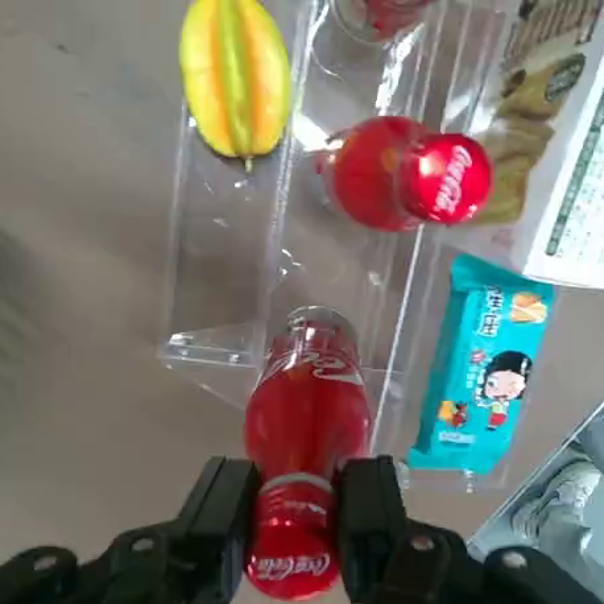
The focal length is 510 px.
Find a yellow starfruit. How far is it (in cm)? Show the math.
Position in the image: (234, 78)
Edge pixels: (183, 84), (292, 84)
Size in pixels = 292 − 183 = 109 px
True size ≈ 7.0 cm
Depth = focal length × true size / size in pixels = 510 × 7.0 / 109 = 32.8 cm
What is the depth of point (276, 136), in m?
0.352
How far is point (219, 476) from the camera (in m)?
0.127
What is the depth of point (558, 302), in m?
0.468
